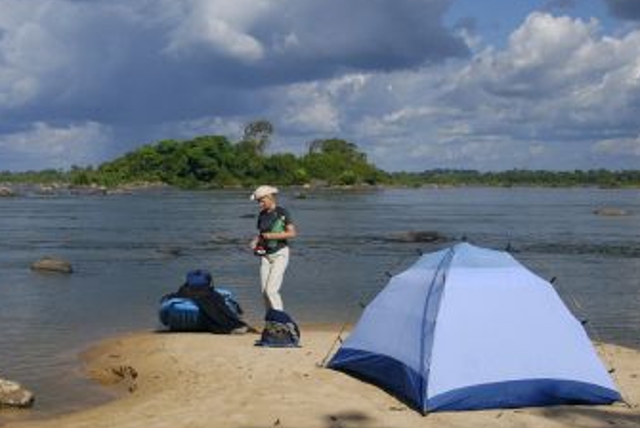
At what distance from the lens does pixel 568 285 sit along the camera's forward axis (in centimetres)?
3445

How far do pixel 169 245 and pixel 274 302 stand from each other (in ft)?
107

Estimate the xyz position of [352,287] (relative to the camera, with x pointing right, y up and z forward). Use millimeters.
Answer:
(1035, -2565, 32157)

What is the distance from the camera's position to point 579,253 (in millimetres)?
48705

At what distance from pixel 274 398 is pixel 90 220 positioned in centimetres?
6537

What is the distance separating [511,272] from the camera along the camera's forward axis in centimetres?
1344

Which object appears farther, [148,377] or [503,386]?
[148,377]

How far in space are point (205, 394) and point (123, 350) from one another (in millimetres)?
5348

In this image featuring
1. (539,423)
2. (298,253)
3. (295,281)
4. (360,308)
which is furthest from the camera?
(298,253)

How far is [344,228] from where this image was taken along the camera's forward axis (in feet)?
224

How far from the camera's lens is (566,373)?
43.4ft

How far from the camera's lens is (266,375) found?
47.9ft

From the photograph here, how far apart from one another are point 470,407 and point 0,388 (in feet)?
23.2

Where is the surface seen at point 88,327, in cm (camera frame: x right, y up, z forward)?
(-577, -286, 2225)

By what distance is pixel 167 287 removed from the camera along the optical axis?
31085 mm

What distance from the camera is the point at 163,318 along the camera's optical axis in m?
19.8

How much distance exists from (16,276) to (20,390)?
2080cm

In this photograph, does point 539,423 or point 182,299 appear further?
point 182,299

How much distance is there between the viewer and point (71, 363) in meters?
17.7

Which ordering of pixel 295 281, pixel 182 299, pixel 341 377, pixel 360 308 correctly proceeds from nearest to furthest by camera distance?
pixel 341 377, pixel 182 299, pixel 360 308, pixel 295 281

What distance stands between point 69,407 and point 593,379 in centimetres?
774

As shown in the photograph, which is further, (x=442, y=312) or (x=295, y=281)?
(x=295, y=281)

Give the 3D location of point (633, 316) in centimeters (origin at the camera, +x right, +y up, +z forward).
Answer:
(862, -286, 2708)
